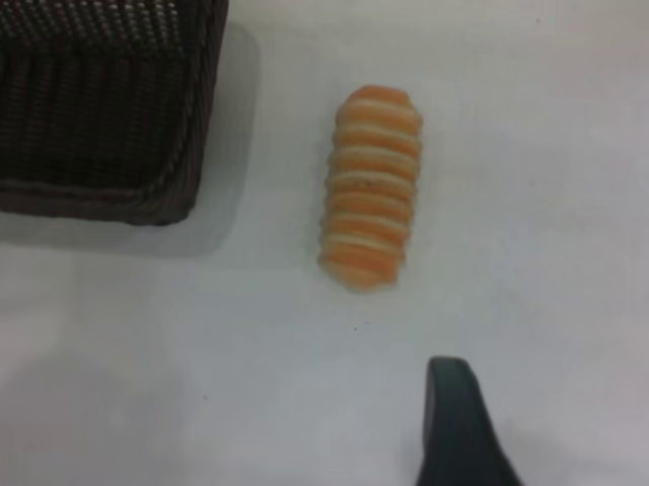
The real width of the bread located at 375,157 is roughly 61 millimetres.
